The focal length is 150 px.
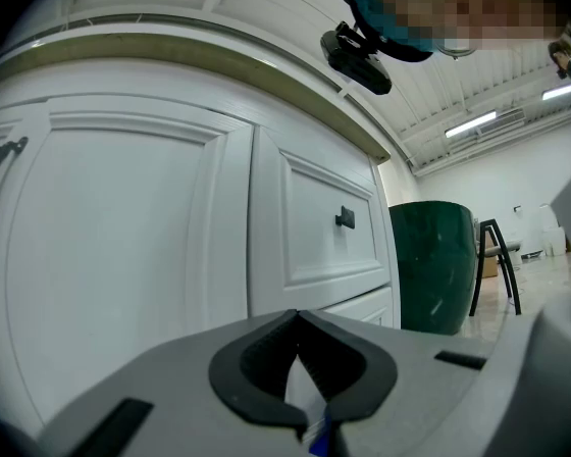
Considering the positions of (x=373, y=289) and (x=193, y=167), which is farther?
(x=373, y=289)

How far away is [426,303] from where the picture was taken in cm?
42.9

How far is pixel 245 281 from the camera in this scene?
0.13 m

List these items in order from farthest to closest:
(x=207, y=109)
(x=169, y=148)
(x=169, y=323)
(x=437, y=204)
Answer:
(x=437, y=204) > (x=207, y=109) > (x=169, y=148) > (x=169, y=323)

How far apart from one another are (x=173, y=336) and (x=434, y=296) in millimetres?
767

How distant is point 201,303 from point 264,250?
73 millimetres

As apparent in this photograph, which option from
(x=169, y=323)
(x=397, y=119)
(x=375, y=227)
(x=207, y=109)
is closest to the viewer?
(x=169, y=323)

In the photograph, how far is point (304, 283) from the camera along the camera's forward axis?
16.2cm

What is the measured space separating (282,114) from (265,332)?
0.28 meters

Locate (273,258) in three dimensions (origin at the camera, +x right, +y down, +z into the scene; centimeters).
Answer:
(-1.2, 3.0, 15.0)

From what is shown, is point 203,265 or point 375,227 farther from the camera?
point 375,227

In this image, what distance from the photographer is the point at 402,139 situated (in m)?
2.63

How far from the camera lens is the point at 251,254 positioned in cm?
14.0

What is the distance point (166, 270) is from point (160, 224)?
3.8 centimetres

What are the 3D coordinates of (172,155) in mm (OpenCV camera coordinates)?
(-110, -71, 127)

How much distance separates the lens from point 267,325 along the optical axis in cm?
8.1

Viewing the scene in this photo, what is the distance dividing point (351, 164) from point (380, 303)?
0.28 metres

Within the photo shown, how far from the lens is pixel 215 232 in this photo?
0.13 m

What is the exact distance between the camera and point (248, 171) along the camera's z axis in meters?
0.16

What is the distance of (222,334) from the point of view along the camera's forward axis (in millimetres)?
71

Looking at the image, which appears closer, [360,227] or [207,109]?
[207,109]

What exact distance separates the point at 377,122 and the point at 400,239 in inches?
126.64

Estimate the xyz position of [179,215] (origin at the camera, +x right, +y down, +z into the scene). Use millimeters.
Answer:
(-91, -12, 120)
